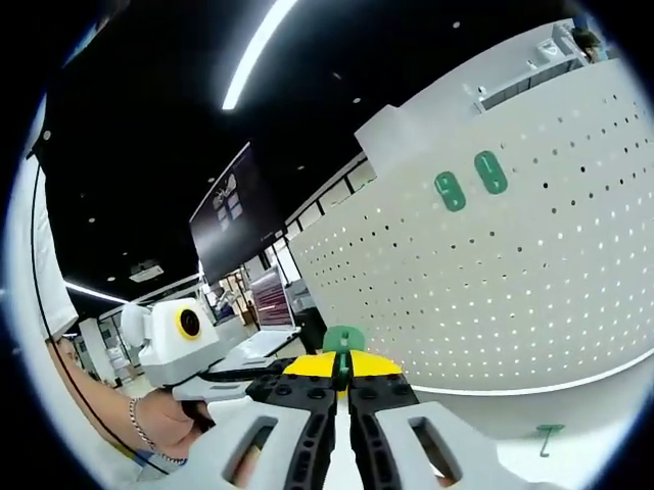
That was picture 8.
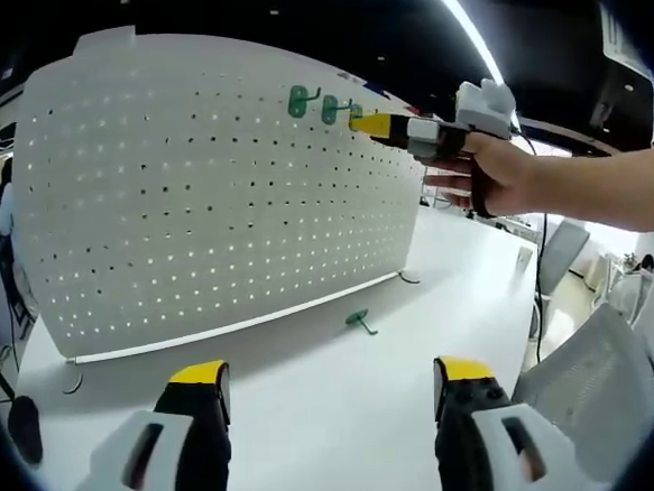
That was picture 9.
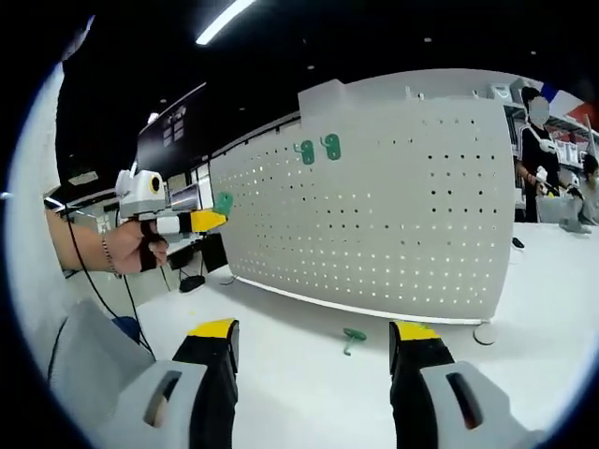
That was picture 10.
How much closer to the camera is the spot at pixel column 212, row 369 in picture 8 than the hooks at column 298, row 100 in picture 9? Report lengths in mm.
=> 122 mm.
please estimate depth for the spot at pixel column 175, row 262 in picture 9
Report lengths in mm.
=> Around 234 mm.
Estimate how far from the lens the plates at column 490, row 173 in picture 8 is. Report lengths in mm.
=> Around 168 mm.
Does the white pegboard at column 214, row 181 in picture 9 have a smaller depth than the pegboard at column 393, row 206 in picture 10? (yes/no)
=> Yes.
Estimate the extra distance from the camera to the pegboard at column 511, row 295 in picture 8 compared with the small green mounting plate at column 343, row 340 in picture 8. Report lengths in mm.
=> Around 62 mm.
